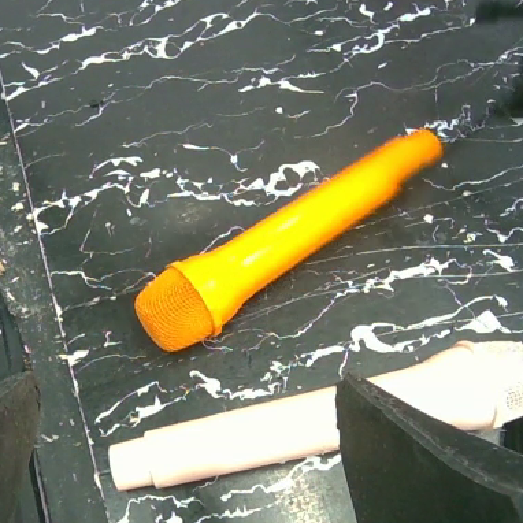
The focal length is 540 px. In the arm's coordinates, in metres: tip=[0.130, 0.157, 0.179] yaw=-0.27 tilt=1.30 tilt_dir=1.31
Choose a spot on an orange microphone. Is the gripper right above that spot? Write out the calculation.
Orange microphone: pixel (184, 307)
Where the gripper would land: (194, 470)
Error right in the picture ≈ -0.005 m
Error up in the picture ≈ 0.084 m
Picture right, in the arm's axes = (cos(yaw), sin(yaw)) = (cos(-0.27), sin(-0.27)) = (0.964, -0.267)
Picture up, in the arm's axes = (-sin(yaw), cos(yaw)) = (0.267, 0.964)
Move = error right · picture right + error up · picture up = -0.005 · (0.964, -0.267) + 0.084 · (0.267, 0.964) = (0.018, 0.082) m
New position = tip + move = (0.130, 0.157) + (0.018, 0.082) = (0.148, 0.239) m
Length of the move = √(0.018² + 0.082²) = 0.084 m
Lined up (within 0.02 m)? 0.084 ≥ 0.02, so no
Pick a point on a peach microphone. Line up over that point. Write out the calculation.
Peach microphone: pixel (477, 385)
Where the gripper would land: (194, 470)
Error right in the picture ≈ 0.146 m
Error up in the picture ≈ 0.039 m
Picture right, in the arm's axes = (cos(yaw), sin(yaw)) = (cos(-0.27), sin(-0.27)) = (0.964, -0.267)
Picture up, in the arm's axes = (-sin(yaw), cos(yaw)) = (0.267, 0.964)
Move = error right · picture right + error up · picture up = 0.146 · (0.964, -0.267) + 0.039 · (0.267, 0.964) = (0.151, -0.001) m
New position = tip + move = (0.130, 0.157) + (0.151, -0.001) = (0.281, 0.156) m
Length of the move = √(0.151² + (-0.001)²) = 0.151 m
Lined up before moving (within 0.02 m)? 0.151 ≥ 0.02, so no
